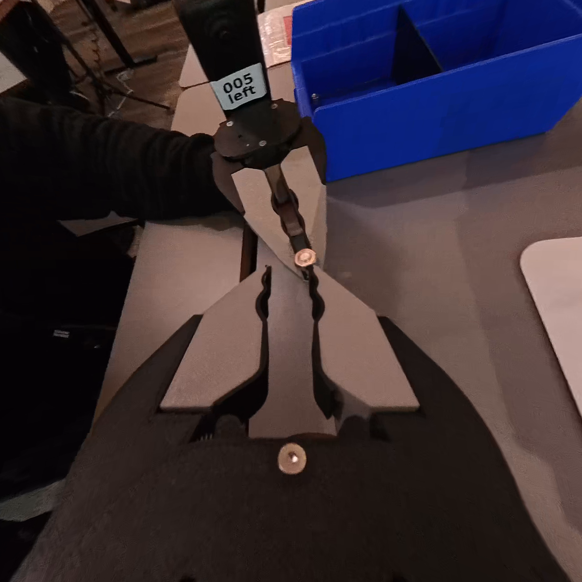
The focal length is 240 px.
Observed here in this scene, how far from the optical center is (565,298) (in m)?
0.216

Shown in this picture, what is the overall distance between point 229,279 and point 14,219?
28.3 centimetres

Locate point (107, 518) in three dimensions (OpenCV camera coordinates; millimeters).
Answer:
(-31, 39, 42)

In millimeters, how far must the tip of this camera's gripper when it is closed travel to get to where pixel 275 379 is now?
138

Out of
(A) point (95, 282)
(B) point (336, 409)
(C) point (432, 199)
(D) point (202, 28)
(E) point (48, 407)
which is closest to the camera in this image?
(B) point (336, 409)

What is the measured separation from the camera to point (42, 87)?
0.556 metres

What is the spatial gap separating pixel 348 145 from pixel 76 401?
0.500 meters

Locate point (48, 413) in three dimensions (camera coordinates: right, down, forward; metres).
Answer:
(-0.321, 0.162, 0.324)

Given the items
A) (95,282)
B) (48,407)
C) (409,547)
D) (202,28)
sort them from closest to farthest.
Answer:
(409,547) → (202,28) → (48,407) → (95,282)

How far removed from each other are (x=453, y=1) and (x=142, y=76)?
114.89 inches

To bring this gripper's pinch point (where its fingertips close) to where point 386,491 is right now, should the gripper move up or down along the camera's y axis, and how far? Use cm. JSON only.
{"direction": "down", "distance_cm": 5.2}

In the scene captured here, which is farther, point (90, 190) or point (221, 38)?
point (90, 190)

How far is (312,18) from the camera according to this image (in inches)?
12.60

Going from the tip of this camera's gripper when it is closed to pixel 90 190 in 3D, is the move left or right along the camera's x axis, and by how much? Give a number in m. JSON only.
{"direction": "left", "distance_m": 0.284}

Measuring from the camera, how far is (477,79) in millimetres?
219

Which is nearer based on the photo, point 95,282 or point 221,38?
point 221,38

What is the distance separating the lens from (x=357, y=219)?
29.5 cm

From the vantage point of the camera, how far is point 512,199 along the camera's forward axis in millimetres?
265

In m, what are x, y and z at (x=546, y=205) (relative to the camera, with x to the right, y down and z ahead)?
(0.267, -0.089, 0.255)

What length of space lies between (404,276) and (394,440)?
228 millimetres

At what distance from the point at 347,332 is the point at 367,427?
3.1cm

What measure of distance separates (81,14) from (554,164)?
17.339ft

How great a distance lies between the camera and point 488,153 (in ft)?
0.962

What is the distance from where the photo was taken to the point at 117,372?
0.280m

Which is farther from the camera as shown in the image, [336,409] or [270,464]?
[336,409]

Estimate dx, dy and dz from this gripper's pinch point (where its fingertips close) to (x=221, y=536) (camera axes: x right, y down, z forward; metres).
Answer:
(-0.011, 0.055, -0.113)

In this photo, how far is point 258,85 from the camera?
193mm
